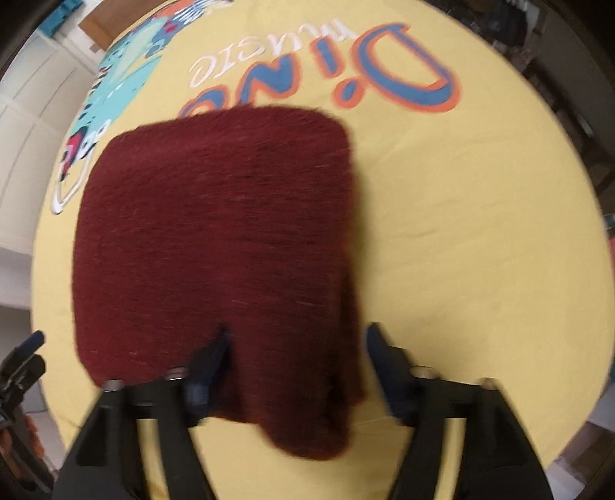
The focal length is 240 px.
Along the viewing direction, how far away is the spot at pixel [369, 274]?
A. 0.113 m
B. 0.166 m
B.
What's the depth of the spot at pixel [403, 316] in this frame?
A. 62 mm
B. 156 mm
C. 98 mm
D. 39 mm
B.
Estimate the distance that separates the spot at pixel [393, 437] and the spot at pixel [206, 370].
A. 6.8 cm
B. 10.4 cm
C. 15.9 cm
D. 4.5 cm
C.
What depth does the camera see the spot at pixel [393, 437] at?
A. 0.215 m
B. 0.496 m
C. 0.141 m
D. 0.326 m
C.
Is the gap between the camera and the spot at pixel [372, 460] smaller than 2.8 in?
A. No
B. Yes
A.
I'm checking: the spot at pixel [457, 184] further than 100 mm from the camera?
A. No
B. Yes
B.
